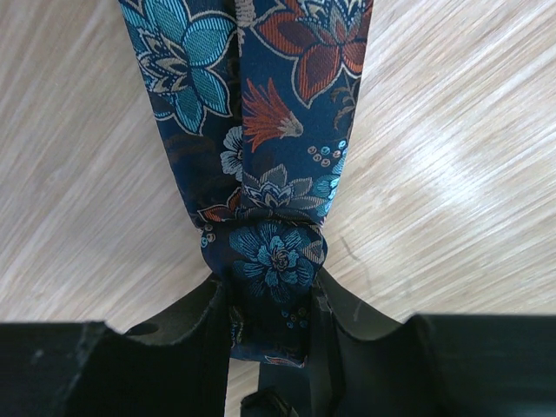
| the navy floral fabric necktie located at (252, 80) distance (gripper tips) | 8 cm |
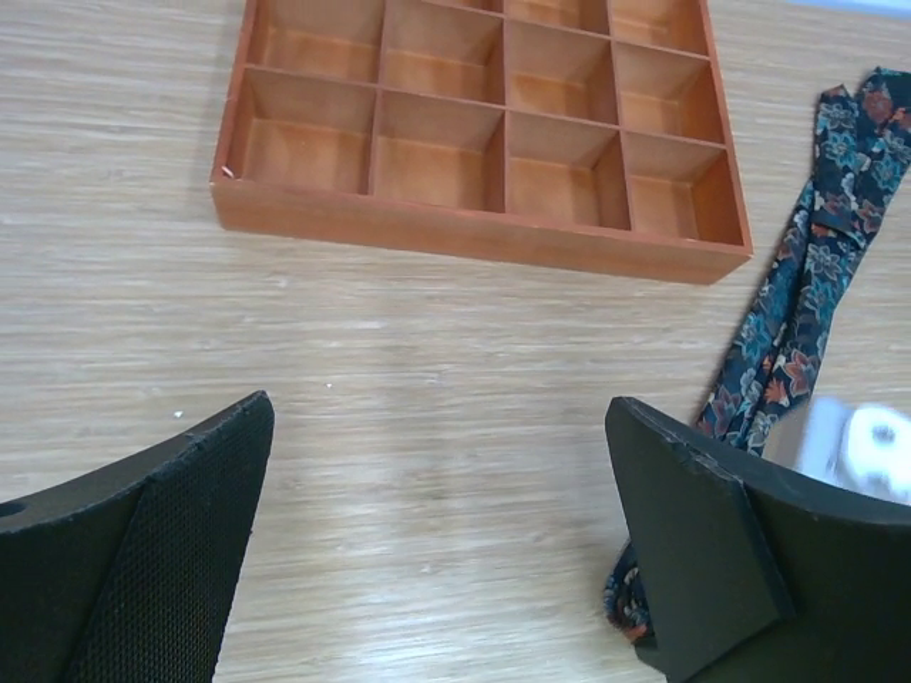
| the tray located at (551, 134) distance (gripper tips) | 30 cm |
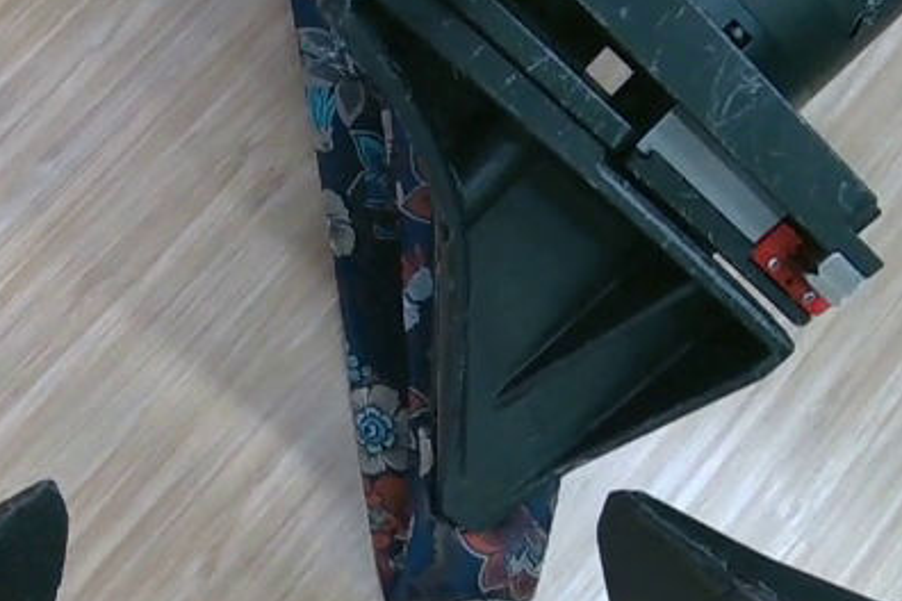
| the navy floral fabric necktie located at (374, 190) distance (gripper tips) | 12 cm |
